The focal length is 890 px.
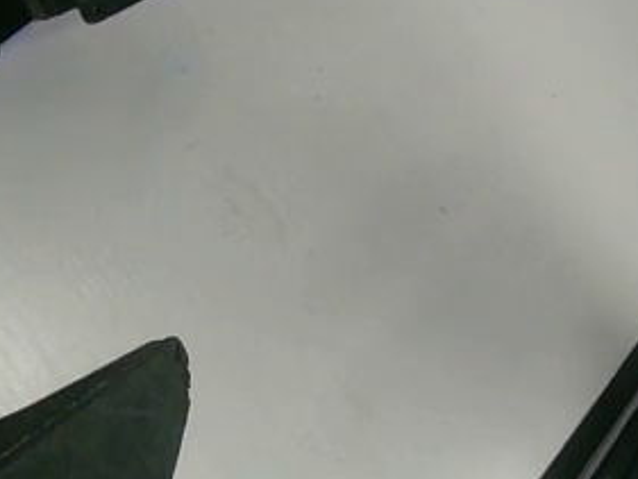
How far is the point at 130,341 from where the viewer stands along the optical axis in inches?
15.09

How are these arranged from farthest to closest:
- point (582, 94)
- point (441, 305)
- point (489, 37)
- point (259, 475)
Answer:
point (582, 94)
point (489, 37)
point (441, 305)
point (259, 475)

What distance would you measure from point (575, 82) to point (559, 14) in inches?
2.03

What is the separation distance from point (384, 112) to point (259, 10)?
0.09 metres

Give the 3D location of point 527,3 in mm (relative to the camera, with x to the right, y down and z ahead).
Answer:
(146, -165, 612)

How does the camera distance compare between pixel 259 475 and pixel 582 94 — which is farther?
pixel 582 94

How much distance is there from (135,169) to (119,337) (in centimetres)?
7.3

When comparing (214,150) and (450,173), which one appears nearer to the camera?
(214,150)

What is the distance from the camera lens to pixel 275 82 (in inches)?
18.04

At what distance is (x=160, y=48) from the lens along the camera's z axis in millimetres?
422

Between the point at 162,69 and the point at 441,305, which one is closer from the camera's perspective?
the point at 162,69

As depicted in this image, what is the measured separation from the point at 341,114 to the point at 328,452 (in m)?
0.18

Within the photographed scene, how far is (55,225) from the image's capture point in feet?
1.23

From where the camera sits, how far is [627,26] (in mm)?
693

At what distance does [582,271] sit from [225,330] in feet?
0.92

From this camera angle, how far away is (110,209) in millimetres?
390

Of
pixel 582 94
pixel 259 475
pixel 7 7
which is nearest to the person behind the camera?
pixel 7 7

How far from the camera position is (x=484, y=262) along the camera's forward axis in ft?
1.73

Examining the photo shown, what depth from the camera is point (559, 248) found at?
0.58m

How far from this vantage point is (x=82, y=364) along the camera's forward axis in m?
0.37

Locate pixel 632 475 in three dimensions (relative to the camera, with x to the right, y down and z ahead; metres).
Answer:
(0.207, 0.157, 0.565)

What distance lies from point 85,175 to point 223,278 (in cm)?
7.5

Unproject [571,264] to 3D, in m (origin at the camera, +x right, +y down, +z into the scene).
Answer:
(0.169, 0.017, 0.581)
